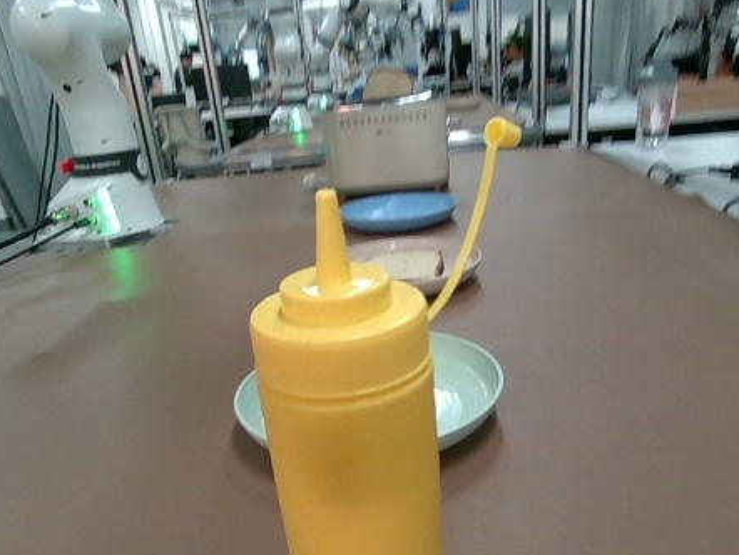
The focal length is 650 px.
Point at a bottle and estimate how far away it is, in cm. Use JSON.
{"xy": [341, 336], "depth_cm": 19.7}
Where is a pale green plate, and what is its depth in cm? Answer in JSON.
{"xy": [468, 375], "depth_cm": 50.6}
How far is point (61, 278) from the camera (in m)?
0.956
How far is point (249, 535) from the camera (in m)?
0.372
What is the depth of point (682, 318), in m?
0.601
